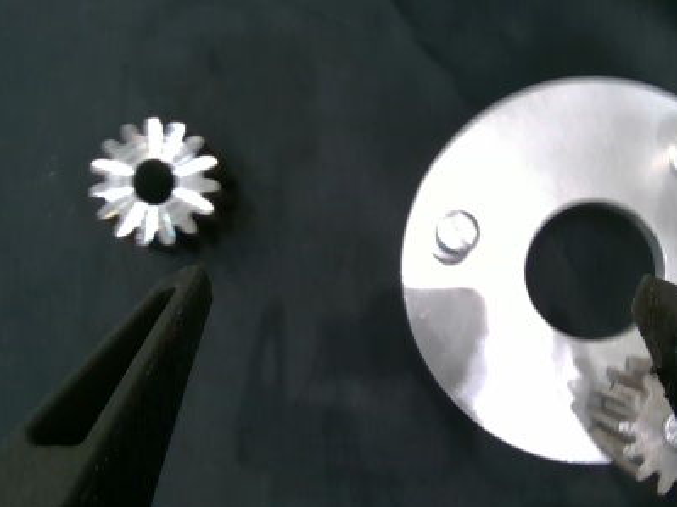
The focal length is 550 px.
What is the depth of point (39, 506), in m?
0.066
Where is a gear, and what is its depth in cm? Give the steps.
Location: (156, 187)
Edge pixels: (155, 117), (155, 238)
Span in pixels = 238 - 117 = 121 px
True span ≈ 4.0 cm
Distance = focal length × true span / span in pixels = 550 × 4.0 / 121 = 18.2 cm
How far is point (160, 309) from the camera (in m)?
0.107
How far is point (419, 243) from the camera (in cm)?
19.5
